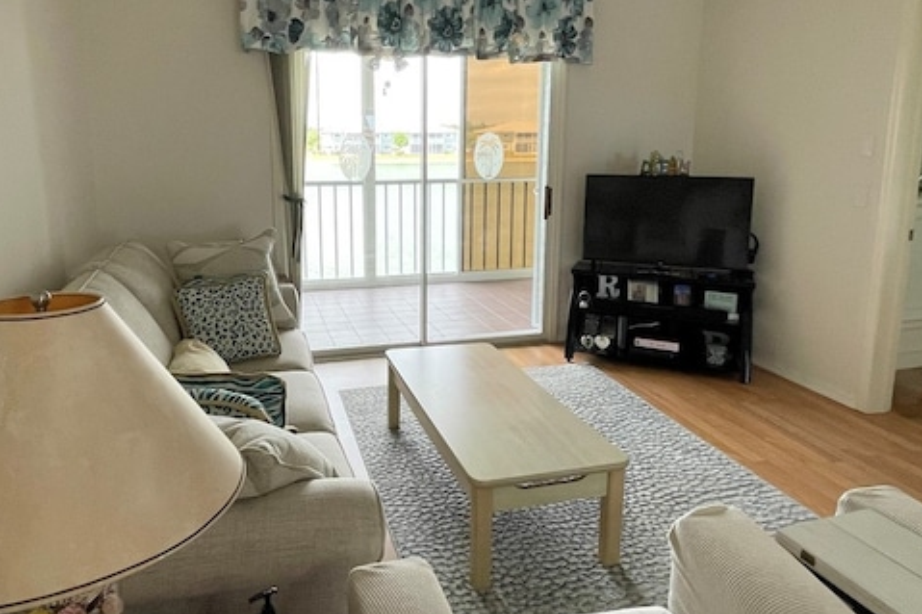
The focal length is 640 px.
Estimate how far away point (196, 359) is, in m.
2.302
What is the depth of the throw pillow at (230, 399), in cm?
175.4
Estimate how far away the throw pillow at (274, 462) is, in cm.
135.4
